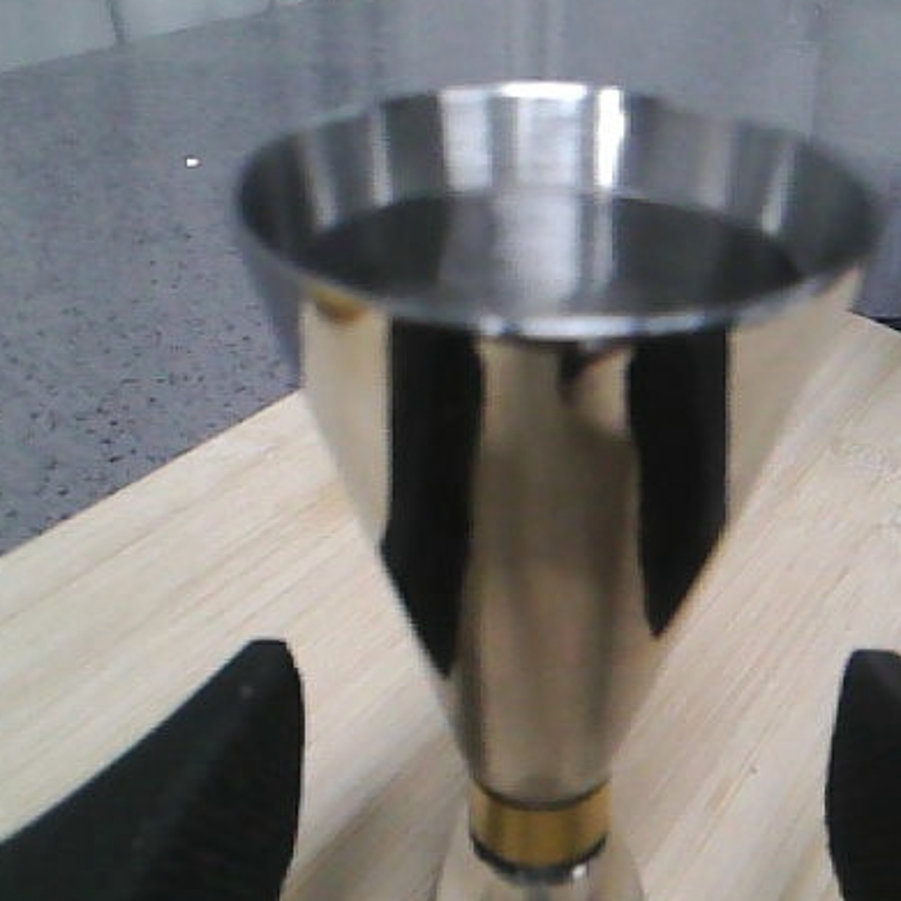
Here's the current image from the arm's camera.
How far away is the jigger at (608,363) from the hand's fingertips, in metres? About 0.061 metres
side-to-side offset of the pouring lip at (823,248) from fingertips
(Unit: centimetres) 1.9 centimetres to the right
